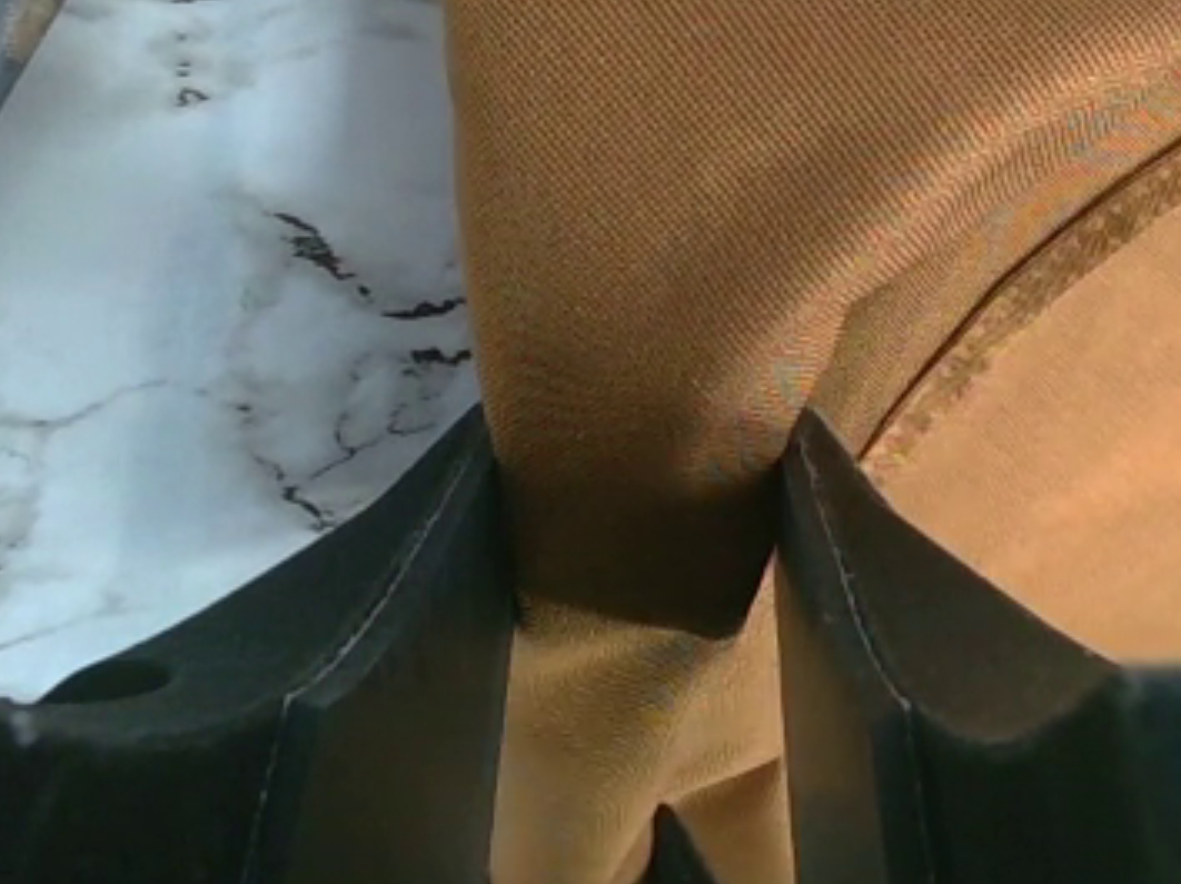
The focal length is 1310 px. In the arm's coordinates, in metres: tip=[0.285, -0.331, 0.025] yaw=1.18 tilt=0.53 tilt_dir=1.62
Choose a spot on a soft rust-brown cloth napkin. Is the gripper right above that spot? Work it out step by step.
Soft rust-brown cloth napkin: at (1089, 91)
Going straight down, the gripper lands at: (647, 437)
Gap right in the image ≈ 0.044 m
Gap up in the image ≈ 0.041 m
Image right, in the arm's axes = (cos(yaw), sin(yaw)) = (cos(1.18), sin(1.18)) = (0.381, 0.925)
Image up, in the arm's axes = (-sin(yaw), cos(yaw)) = (-0.925, 0.381)
Move = gap right × image right + gap up × image up = 0.044 × (0.381, 0.925) + 0.041 × (-0.925, 0.381) = (-0.021, 0.056) m
New position = tip + move = (0.285, -0.331) + (-0.021, 0.056) = (0.264, -0.275) m
Length of the move = √((-0.021)² + 0.056²) = 0.060 m
Lined up (within 0.02 m)? 0.060 ≥ 0.02, so no
